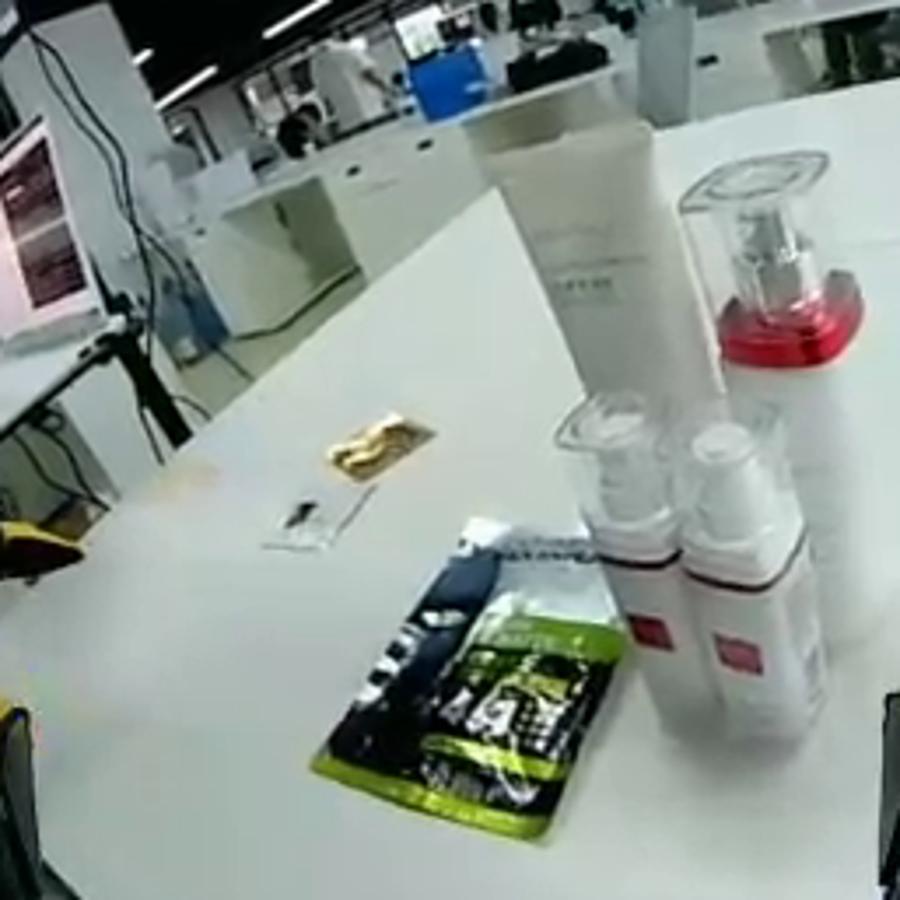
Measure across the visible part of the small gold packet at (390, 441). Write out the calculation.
True span ≈ 6.6 cm
Edges: (341, 468), (421, 425)
Span in pixels = √((421 − 341)² + (468 − 425)²) = 91 px
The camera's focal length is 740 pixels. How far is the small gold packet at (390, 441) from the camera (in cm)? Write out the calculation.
Depth = focal length × true span ÷ span in pixels = 740 × 6.6 ÷ 91 = 53.7 cm
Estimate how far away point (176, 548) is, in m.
0.53
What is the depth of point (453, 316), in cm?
72.2
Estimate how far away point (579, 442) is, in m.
0.20
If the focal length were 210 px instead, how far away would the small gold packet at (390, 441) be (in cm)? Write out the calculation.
Depth = focal length × true span ÷ span in pixels = 210 × 6.6 ÷ 91 = 15.2 cm
